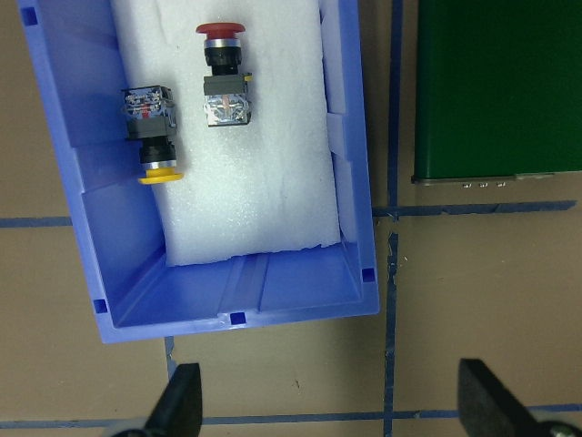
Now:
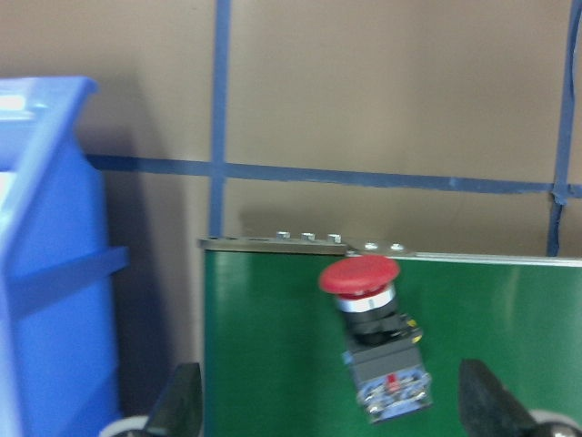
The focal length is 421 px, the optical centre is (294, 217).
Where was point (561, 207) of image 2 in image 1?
out of view
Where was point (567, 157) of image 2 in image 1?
out of view
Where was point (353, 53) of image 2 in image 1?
out of view
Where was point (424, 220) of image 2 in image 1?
out of view
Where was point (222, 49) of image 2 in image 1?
out of view
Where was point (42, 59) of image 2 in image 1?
out of view
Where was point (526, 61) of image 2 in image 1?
out of view
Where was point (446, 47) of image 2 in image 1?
out of view
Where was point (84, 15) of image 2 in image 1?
out of view
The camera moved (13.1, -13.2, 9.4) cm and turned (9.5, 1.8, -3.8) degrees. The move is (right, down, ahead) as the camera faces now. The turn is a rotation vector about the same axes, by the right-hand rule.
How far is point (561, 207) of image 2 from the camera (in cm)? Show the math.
Match in image 1: out of view, so can't triangulate
Estimated depth ≈ 32.3 cm
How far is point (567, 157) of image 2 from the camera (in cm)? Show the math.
Match in image 1: out of view, so can't triangulate
Estimated depth ≈ 32.0 cm
